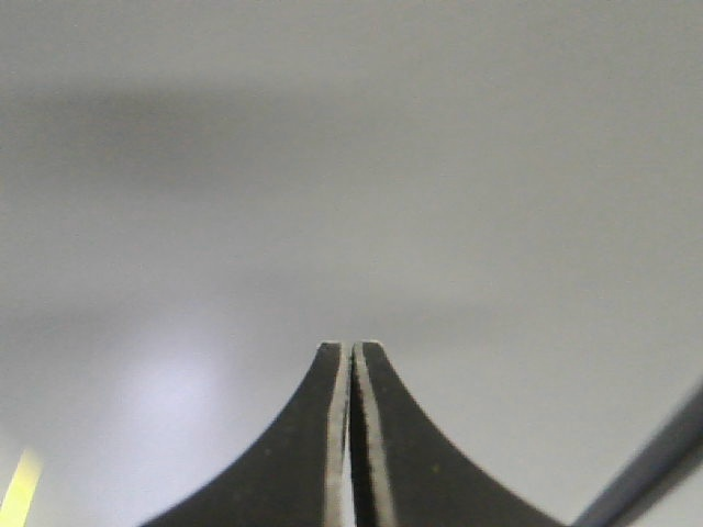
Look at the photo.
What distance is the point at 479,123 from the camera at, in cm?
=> 16.6 cm
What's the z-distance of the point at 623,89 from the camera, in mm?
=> 161 mm
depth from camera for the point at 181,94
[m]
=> 0.158 m
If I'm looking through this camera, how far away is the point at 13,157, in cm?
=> 16.5 cm
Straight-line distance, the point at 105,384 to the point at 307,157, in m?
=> 0.131 m
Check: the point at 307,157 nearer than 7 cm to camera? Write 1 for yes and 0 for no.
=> 0
